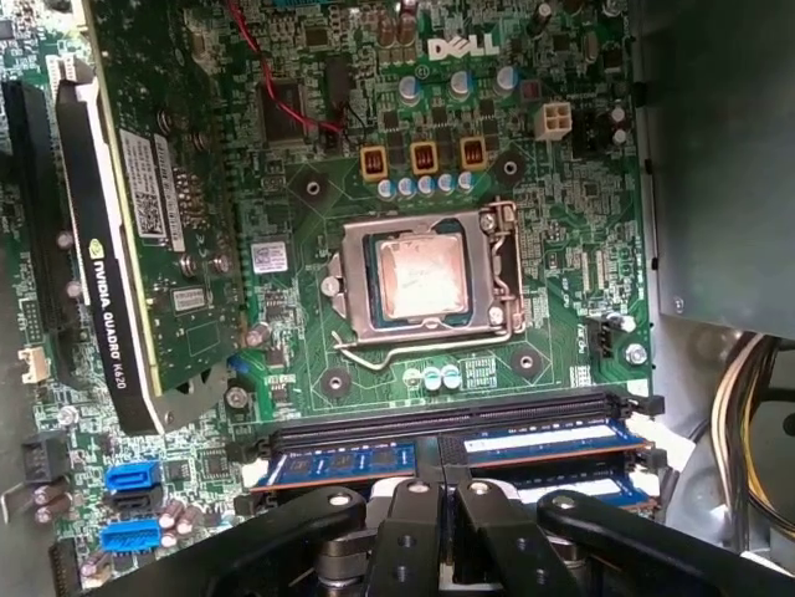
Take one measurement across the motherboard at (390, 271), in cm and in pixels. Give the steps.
Actual size ≈ 24.4 cm
Endpoints: (17, 293), (643, 257)
Apparent size = √((643 - 17)² + (293 - 257)²) = 627 px
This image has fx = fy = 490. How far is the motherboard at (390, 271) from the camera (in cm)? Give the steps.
Depth = focal length · actual size / apparent size = 490 · 24.4 / 627 = 19.1 cm
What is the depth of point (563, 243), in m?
0.189
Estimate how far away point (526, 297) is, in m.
0.191
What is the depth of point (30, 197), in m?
0.177
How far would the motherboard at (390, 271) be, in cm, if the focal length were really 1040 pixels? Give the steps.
Depth = focal length · actual size / apparent size = 1040 · 24.4 / 627 = 40.5 cm
